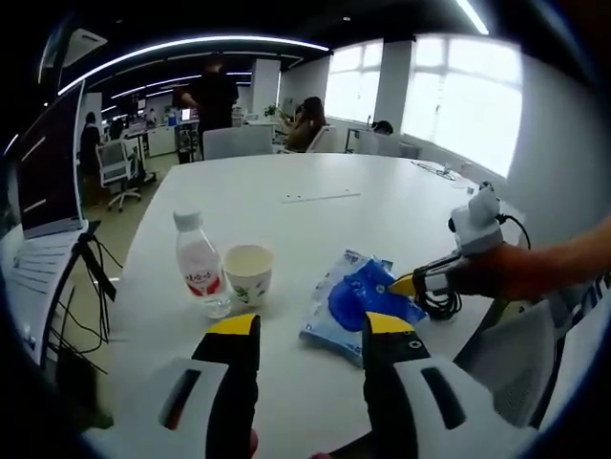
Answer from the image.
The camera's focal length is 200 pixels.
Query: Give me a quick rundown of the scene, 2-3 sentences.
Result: It's an open-plan office with a big white table in front of the camera, holding a few small items including a drink bottle, a cup and a blue-and-white packet. A yellow-tipped gripper is in the foreground, and an arm reaches in from the right with another gripper-like device at the packet. People and office chairs are in the background, with bright windows on the right.
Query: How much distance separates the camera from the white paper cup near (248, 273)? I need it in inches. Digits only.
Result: 10.6
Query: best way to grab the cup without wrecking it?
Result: Light grip around the sides, keep it upright.
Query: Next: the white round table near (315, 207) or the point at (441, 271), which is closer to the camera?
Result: point at (441, 271)
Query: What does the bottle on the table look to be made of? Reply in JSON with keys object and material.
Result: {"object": "bottle", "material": "plastic"}
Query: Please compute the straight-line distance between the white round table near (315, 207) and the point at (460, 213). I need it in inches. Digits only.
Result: 16.9
